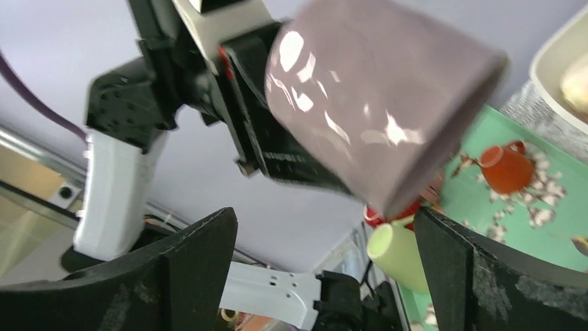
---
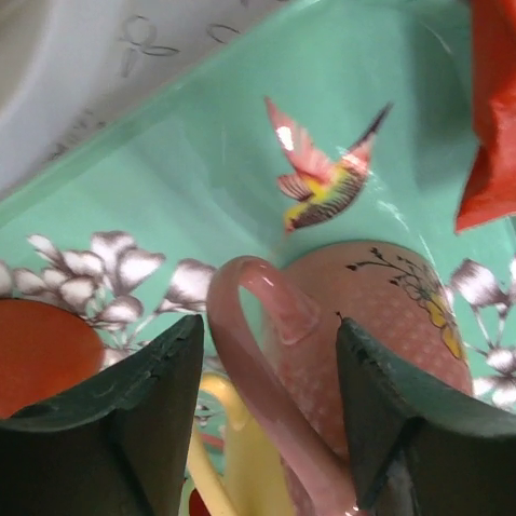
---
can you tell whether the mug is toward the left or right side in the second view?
Left.

